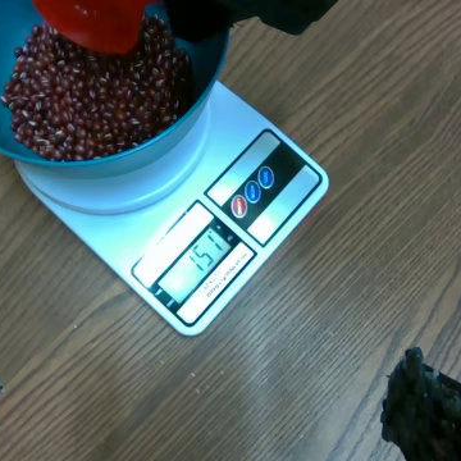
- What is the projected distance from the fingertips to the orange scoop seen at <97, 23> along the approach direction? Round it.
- The orange scoop seen at <97, 23>: 20cm.
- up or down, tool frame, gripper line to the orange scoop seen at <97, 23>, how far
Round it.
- That's 8cm up, gripper frame.
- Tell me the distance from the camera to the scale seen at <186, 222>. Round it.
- Looks like 28cm.
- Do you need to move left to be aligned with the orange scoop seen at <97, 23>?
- yes
